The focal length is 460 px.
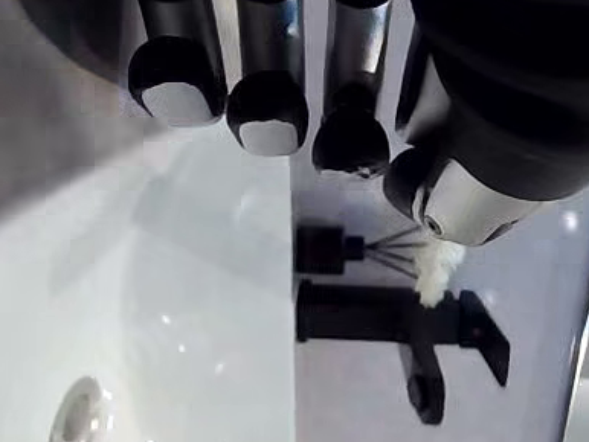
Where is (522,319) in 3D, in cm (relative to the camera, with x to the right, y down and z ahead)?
(23.1, 9.9, 46.0)

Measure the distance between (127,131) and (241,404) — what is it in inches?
10.43

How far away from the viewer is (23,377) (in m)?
0.211

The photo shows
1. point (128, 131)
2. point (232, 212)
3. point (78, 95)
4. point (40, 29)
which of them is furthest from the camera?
point (232, 212)

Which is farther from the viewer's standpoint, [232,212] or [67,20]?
[232,212]

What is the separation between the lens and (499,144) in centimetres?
6.1

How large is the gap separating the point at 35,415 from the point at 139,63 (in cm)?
22.2

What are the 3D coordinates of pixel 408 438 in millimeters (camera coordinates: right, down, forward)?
(128, 242, 517)

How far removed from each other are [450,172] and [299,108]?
0.112ft

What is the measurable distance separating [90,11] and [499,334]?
0.362m

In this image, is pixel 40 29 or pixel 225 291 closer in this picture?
pixel 40 29

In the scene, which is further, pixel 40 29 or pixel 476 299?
pixel 476 299

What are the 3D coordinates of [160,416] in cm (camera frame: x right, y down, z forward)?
(-10.2, 15.0, 35.9)

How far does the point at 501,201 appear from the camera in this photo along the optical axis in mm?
74

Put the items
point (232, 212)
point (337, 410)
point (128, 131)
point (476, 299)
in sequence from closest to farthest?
point (128, 131)
point (232, 212)
point (476, 299)
point (337, 410)

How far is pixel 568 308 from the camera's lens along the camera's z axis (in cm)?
45.2

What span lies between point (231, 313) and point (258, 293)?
0.98 inches

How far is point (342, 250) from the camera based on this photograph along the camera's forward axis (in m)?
0.414

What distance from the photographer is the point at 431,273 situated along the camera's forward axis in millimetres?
371

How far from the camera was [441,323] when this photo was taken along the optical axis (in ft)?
1.268

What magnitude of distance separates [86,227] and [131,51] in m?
0.113

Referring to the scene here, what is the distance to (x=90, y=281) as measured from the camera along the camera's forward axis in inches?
10.35

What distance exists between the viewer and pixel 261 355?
36.0cm
